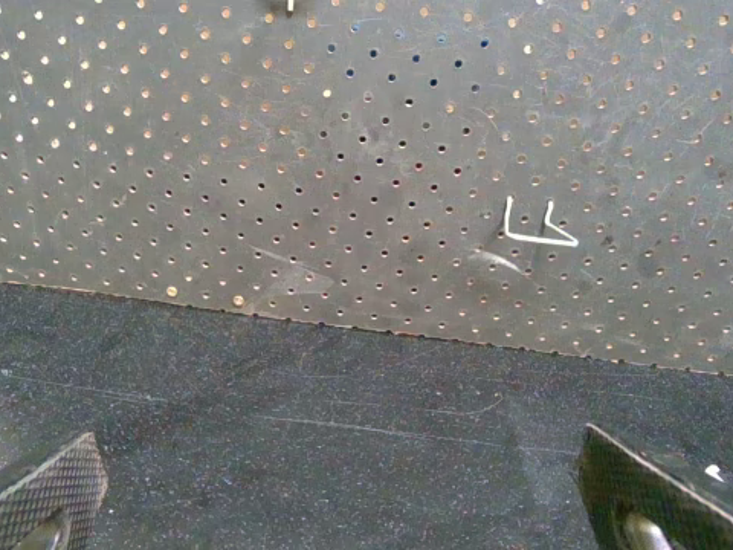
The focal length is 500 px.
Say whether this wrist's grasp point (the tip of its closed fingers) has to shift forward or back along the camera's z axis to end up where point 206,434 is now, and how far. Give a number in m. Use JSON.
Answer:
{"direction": "forward", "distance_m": 0.184}

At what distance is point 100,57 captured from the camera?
298 millimetres

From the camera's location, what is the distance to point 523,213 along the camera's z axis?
34.4 centimetres

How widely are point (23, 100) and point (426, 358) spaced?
0.330 meters

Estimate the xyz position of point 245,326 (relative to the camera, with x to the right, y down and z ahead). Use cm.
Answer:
(-9.3, 3.9, 37.2)

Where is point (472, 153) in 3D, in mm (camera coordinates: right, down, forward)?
(68, -79, 327)

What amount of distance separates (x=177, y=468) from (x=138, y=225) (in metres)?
0.179

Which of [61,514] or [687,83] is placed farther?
[687,83]

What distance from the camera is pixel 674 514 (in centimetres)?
7.0

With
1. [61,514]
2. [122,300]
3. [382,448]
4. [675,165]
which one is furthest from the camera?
[122,300]

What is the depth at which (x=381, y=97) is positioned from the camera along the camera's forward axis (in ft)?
1.019

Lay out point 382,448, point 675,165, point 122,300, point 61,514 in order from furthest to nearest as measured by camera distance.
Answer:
1. point 122,300
2. point 675,165
3. point 382,448
4. point 61,514

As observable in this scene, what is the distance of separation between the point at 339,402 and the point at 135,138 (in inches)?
8.74

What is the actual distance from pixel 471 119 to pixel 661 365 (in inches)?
9.77

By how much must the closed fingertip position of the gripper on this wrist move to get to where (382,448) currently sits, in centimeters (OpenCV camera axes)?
(1.6, 6.6, 19.7)

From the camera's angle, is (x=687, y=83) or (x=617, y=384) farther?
(x=617, y=384)

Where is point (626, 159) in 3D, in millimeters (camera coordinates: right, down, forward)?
(165, -73, 328)

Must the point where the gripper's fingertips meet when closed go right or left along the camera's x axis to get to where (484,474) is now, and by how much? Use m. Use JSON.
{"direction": "right", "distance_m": 0.074}

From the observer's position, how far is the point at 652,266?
1.186ft

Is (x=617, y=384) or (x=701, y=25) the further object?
(x=617, y=384)

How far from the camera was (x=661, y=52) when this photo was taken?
300 mm

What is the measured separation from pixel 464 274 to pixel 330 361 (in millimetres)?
116

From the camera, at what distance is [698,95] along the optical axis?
0.310m

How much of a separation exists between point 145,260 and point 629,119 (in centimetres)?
34.2

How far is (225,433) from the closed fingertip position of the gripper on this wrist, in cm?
21.0

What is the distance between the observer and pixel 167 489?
9.72 inches

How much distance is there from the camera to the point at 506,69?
0.304m
